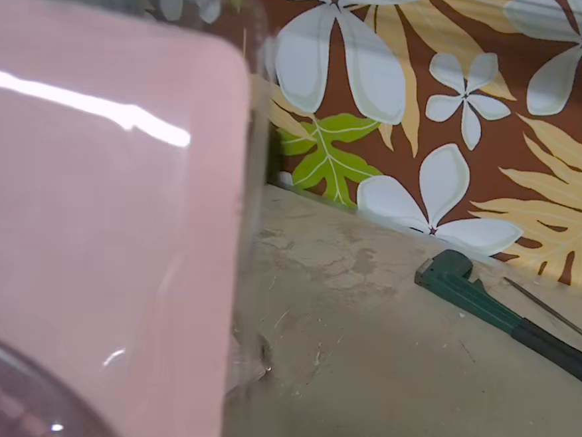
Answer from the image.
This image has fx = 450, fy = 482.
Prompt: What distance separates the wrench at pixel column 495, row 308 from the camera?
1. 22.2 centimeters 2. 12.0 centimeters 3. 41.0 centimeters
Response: 3.

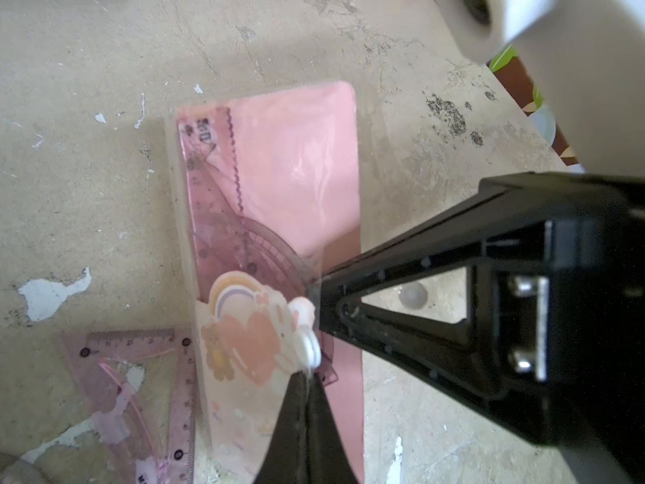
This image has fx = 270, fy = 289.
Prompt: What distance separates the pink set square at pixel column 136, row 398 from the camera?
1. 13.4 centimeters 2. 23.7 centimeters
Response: 1.

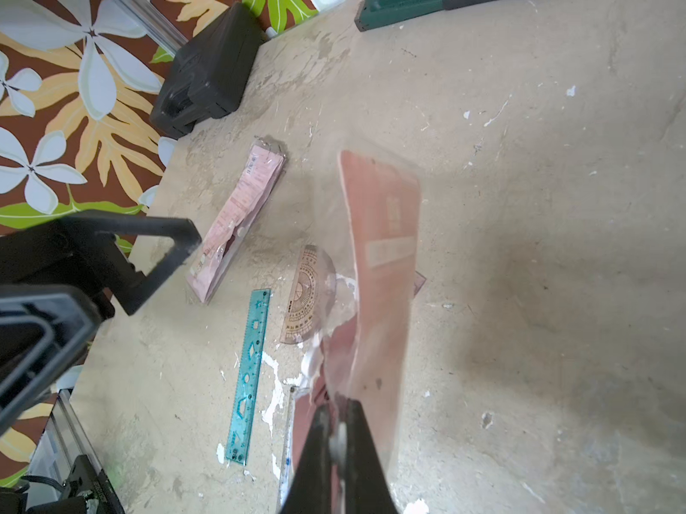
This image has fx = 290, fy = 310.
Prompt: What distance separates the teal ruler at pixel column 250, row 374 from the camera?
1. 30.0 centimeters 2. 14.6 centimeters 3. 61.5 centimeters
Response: 1.

